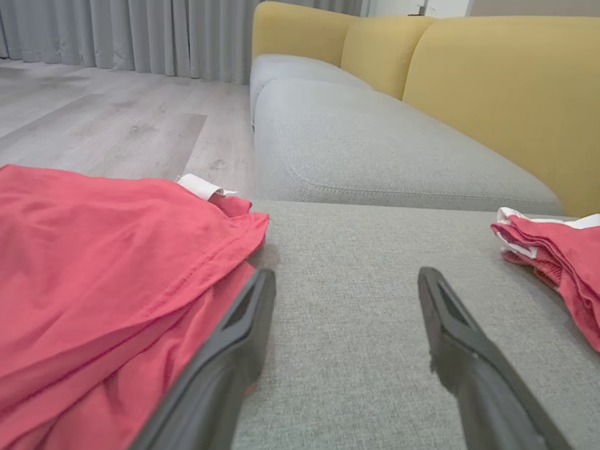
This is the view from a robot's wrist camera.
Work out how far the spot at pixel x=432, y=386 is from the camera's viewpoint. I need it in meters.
0.174 m
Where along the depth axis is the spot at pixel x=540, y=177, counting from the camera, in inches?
29.5 in
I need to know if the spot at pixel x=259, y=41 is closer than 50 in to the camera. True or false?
false
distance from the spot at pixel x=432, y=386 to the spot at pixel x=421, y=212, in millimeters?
253 mm
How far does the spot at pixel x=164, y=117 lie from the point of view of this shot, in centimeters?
209.1 cm
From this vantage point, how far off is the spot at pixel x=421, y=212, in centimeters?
39.6 cm
